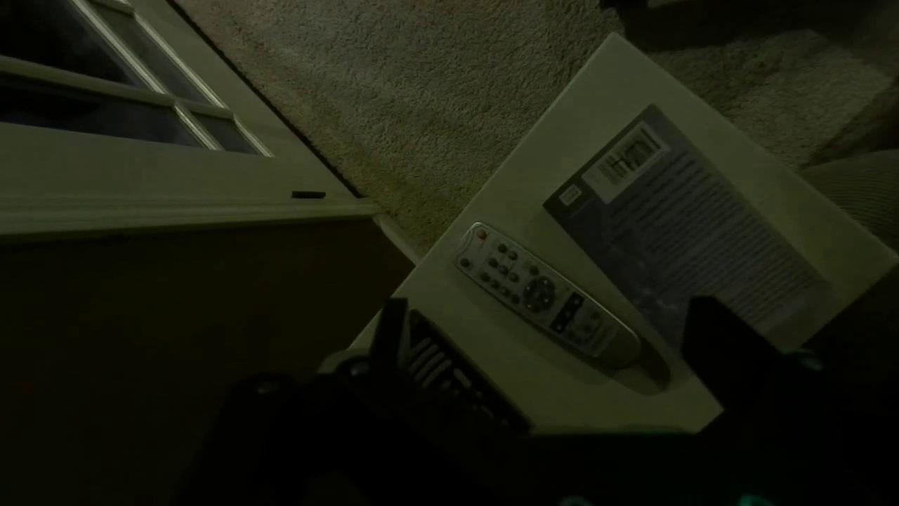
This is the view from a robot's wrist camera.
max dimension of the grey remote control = 0.161 m.
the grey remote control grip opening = 0.044 m.
